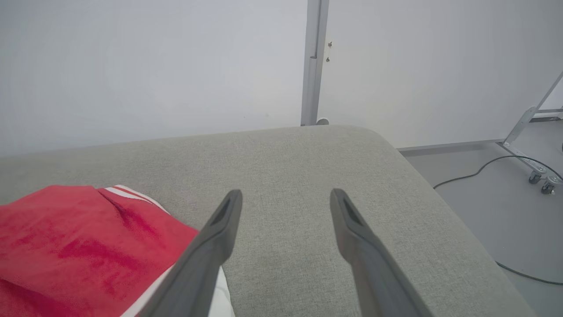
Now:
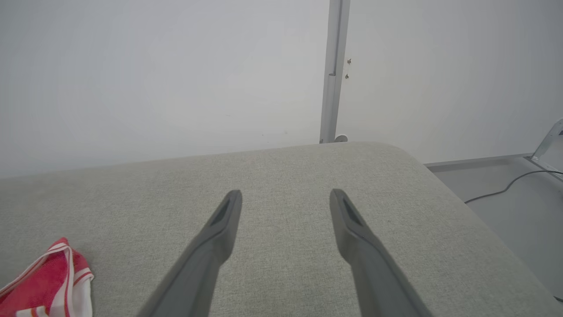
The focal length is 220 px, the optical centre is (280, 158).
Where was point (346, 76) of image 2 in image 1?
[327, 60]
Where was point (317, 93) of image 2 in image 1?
[298, 77]
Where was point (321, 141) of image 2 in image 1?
[302, 124]
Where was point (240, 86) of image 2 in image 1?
[221, 68]
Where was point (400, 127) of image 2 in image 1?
[380, 112]
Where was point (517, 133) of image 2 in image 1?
[490, 119]
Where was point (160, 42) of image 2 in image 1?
[138, 21]
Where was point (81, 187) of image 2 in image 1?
[61, 167]
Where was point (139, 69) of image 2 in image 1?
[116, 48]
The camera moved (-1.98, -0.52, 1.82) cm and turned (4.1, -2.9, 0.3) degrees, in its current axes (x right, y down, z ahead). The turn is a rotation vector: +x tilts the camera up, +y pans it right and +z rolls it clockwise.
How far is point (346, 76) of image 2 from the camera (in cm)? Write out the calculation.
Match in image 1: (327, 60)
Lens distortion: small
Without the rotation = (327, 60) rotated by (-4.1, 2.9, -0.3) degrees = (337, 77)
Disparity in x = 337 - 346 = -9 px, too small to triangulate
Estimated depth ≈ 62.1 cm
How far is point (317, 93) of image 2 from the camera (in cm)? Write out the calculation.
Match in image 1: (298, 77)
Lens distortion: small
Without the rotation = (298, 77) rotated by (-4.1, 2.9, -0.3) degrees = (308, 94)
Disparity in x = 308 - 317 = -9 px, too small to triangulate
Estimated depth ≈ 56.6 cm
